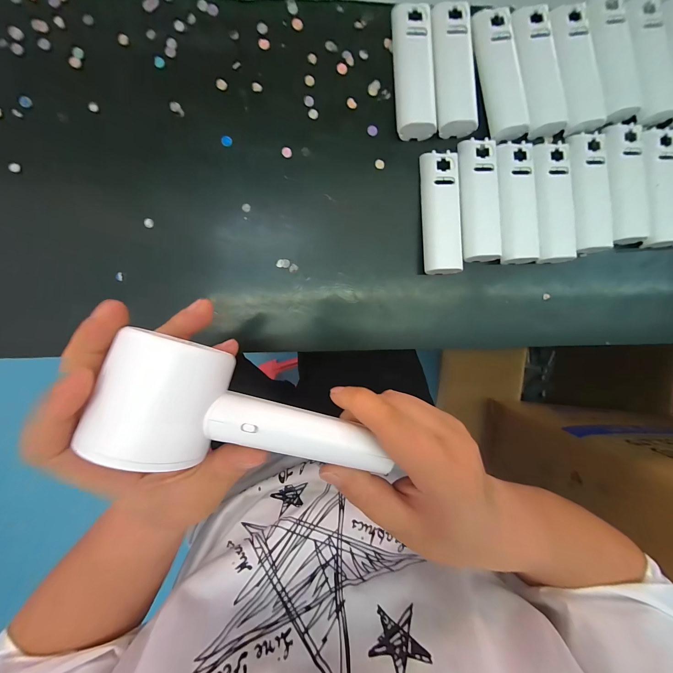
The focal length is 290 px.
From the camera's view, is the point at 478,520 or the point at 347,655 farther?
the point at 347,655

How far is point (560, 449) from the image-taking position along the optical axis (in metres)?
0.42

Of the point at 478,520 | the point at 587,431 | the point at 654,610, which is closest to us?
the point at 478,520

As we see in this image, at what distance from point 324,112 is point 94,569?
41.8 cm

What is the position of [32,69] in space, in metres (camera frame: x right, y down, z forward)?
(-0.249, -0.218, 0.234)

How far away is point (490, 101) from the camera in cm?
24.5

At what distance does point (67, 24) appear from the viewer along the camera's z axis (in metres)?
0.23

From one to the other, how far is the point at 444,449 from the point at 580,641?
0.631 ft

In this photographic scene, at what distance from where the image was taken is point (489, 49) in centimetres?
24.1

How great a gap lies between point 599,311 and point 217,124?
0.40 m

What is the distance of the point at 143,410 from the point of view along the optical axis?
125mm

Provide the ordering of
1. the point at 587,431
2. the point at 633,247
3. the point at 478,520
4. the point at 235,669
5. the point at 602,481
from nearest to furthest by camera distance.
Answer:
the point at 478,520
the point at 235,669
the point at 633,247
the point at 602,481
the point at 587,431

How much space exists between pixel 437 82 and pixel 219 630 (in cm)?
46.2

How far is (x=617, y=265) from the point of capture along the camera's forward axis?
278mm

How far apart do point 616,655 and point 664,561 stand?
0.623ft

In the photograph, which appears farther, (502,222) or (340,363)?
(340,363)

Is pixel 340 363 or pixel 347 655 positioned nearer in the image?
pixel 347 655

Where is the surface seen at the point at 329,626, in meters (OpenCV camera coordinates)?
(-0.005, 0.213, 0.209)

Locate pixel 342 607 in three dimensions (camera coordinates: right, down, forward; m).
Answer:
(0.004, 0.205, 0.216)

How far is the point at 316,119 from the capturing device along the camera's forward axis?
0.25 metres

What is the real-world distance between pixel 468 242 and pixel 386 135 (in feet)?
0.39

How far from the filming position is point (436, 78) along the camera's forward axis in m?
0.24

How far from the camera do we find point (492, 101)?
0.800 ft
